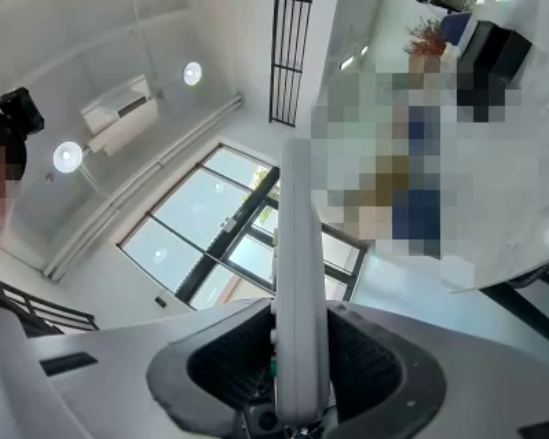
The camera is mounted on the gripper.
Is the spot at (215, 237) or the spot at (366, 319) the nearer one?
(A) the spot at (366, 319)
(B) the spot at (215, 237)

A

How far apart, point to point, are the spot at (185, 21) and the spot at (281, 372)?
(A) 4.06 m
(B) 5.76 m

B

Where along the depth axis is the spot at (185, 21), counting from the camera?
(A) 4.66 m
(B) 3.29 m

B

